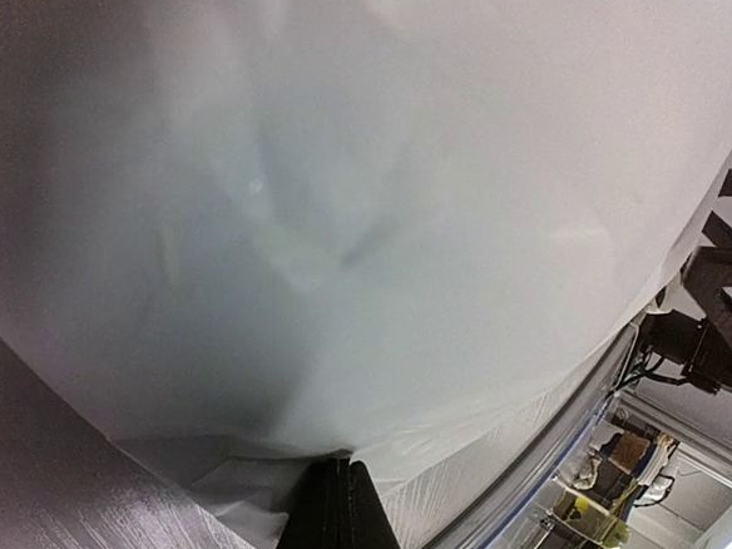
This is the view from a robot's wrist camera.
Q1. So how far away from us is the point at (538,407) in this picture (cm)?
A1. About 23.6 cm.

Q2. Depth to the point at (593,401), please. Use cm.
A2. About 34.6 cm.

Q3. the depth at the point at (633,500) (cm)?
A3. About 94.9 cm.

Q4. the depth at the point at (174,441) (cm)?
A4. About 6.4 cm.

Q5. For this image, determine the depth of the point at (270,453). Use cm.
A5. About 8.2 cm.

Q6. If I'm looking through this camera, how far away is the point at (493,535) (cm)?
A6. About 26.6 cm.

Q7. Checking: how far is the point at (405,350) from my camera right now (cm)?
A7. About 10.3 cm.

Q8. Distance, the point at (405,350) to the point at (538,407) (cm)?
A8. About 17.4 cm.

